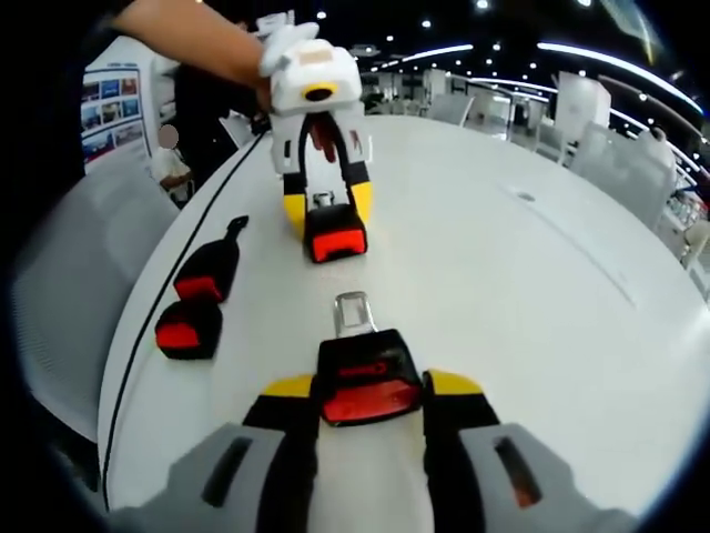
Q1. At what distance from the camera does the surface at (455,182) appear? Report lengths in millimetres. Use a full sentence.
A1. The distance between the lens and the surface at (455,182) is 346 mm.

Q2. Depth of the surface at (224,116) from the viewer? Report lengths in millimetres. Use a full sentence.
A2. The surface at (224,116) sits 877 mm from the camera.

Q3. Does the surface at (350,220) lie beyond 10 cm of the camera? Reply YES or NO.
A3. YES.

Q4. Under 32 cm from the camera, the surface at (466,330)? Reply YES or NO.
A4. YES.

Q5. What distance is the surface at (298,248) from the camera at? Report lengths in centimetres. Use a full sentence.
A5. From where the picture was taken, the surface at (298,248) is about 22.4 cm away.

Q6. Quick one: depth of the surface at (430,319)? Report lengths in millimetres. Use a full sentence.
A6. The surface at (430,319) appears at a camera distance of 156 mm.

